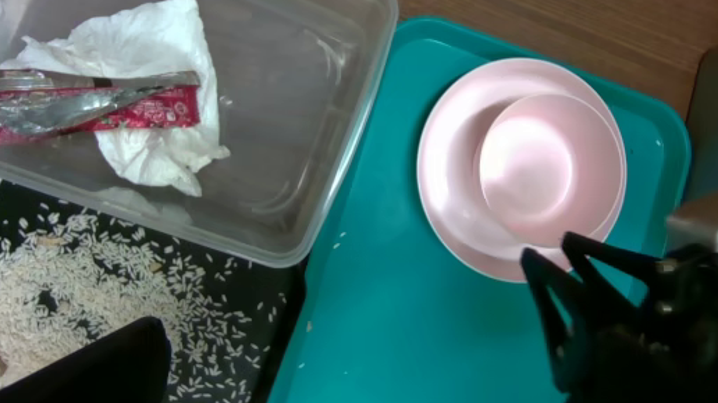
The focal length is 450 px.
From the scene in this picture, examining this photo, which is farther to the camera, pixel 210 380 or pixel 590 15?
pixel 590 15

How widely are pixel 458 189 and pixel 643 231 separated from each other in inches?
7.29

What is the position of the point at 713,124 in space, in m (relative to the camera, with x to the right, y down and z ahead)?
(0.316, -0.068, 0.377)

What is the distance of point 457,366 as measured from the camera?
1.264 feet

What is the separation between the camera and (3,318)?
347 mm

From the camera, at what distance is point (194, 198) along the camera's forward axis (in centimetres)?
35.4

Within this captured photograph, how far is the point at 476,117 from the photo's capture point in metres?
0.372

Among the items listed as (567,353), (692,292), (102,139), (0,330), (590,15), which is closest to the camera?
(692,292)

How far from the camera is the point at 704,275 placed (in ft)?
0.534

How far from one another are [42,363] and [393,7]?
355mm

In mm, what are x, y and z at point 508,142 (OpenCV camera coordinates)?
(128, -51, 377)

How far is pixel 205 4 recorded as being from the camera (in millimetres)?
359

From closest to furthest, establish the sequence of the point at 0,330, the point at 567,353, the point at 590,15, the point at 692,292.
1. the point at 692,292
2. the point at 567,353
3. the point at 0,330
4. the point at 590,15

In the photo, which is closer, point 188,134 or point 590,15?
point 188,134

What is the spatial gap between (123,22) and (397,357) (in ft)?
1.072

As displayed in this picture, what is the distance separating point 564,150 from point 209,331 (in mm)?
330

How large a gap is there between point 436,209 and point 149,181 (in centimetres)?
21.4

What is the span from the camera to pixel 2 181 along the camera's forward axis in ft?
1.136

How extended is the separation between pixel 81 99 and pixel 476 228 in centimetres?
29.2

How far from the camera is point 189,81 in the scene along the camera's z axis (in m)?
0.325

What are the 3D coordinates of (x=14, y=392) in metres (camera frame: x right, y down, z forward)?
(-0.047, 0.026, 0.066)

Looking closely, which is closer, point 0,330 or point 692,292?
point 692,292

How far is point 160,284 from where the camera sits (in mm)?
360
